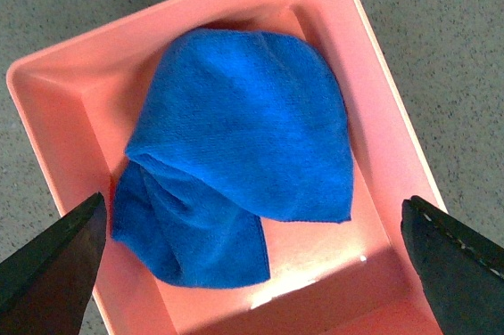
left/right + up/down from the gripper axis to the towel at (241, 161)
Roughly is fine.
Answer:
right by 1cm and down by 9cm
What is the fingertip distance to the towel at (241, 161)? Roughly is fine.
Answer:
18cm
